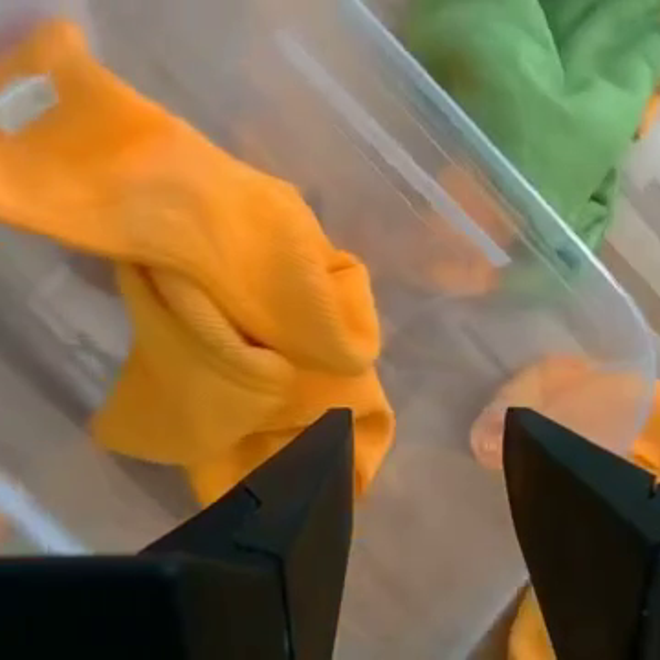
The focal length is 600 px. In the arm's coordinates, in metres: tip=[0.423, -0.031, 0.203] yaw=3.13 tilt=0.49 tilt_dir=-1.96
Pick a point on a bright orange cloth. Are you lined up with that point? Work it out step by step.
Bright orange cloth: at (215, 330)
Going straight down, the gripper lands at: (327, 400)
Error right in the picture ≈ -0.050 m
Error up in the picture ≈ 0.028 m
Picture right, in the arm's axes = (cos(yaw), sin(yaw)) = (cos(3.13), sin(3.13)) = (-1.000, 0.012)
Picture up, in the arm's axes = (-sin(yaw), cos(yaw)) = (-0.012, -1.000)
Move = error right × picture right + error up × picture up = -0.050 × (-1.000, 0.012) + 0.028 × (-0.012, -1.000) = (0.050, -0.029) m
New position = tip + move = (0.423, -0.031) + (0.050, -0.029) = (0.473, -0.060) m
Distance to move = √(0.050² + (-0.029)²) = 0.058 m
Lined up (within 0.02 m)? 0.058 ≥ 0.02, so no
